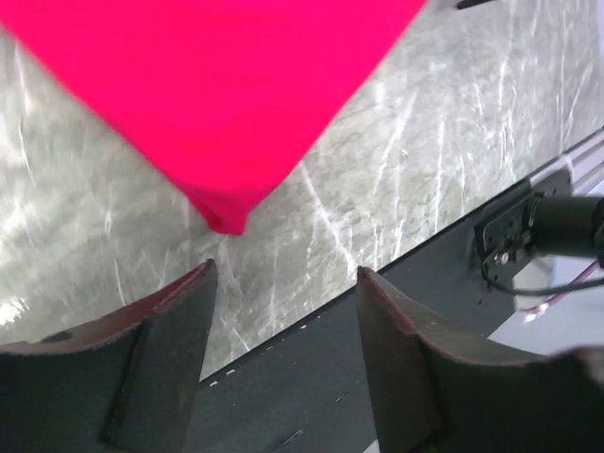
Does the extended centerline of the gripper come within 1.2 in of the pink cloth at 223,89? Nope.
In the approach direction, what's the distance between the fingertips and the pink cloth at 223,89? About 0.091 m.
